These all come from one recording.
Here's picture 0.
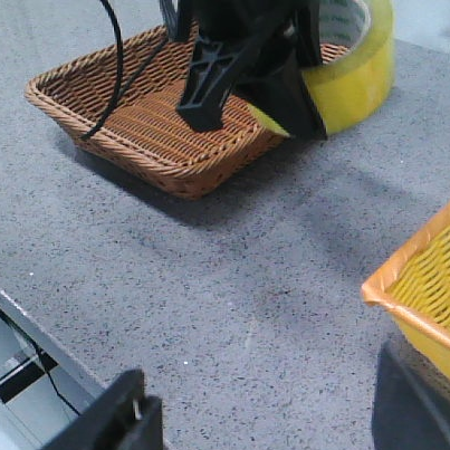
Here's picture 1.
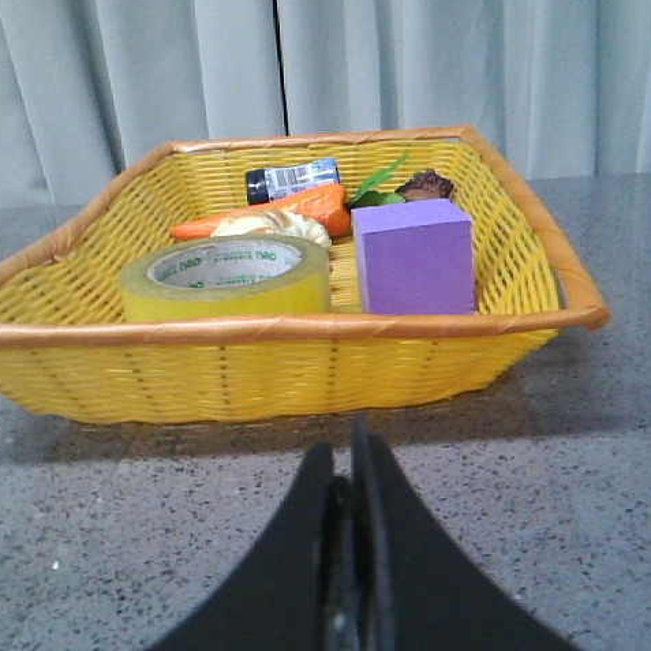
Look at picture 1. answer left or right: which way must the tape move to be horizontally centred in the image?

right

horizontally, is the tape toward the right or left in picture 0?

right

